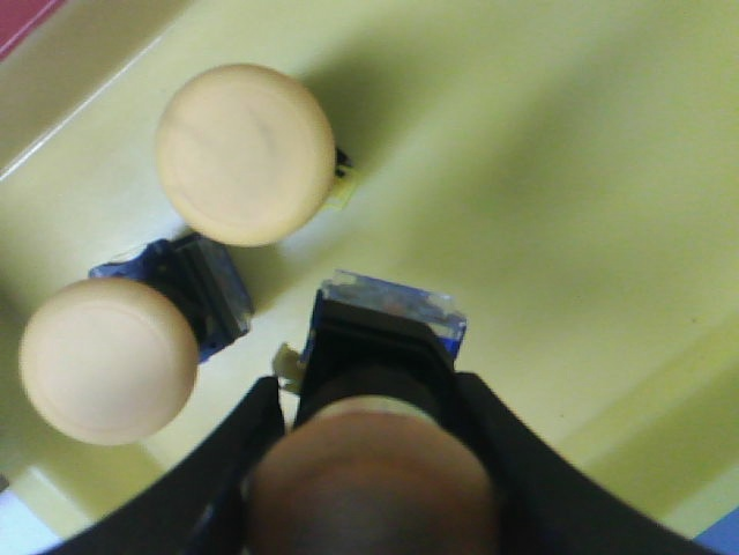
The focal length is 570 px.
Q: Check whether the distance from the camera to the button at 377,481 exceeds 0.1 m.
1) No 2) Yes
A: 1
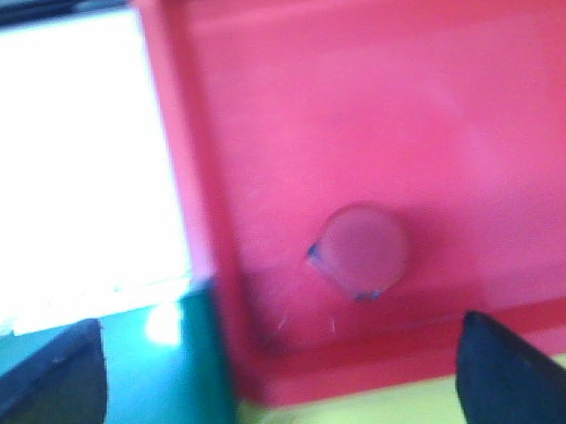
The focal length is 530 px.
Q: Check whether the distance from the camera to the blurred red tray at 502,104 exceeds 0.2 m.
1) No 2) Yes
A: 2
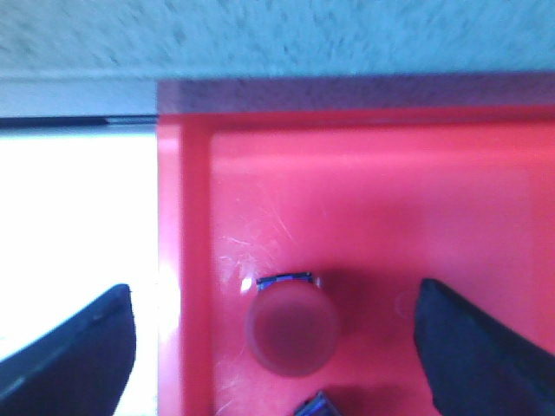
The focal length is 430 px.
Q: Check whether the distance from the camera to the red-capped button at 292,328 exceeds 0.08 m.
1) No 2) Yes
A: 2
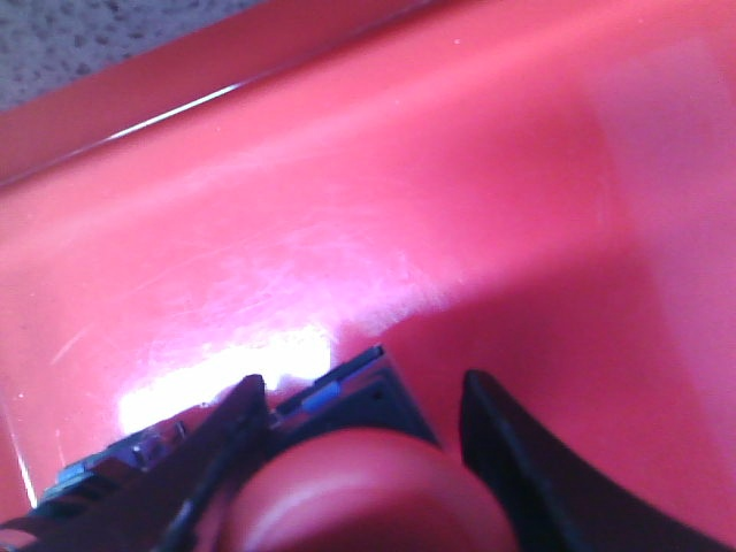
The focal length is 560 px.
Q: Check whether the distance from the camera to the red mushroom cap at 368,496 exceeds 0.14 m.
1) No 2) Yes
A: 1
